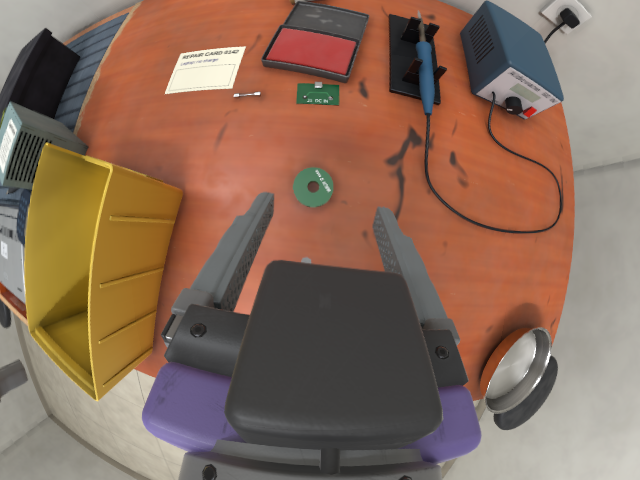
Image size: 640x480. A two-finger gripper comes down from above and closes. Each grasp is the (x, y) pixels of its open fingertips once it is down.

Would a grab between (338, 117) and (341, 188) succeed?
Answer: No

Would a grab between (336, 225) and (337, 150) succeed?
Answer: No

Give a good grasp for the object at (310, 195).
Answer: [[283, 187], [342, 187]]

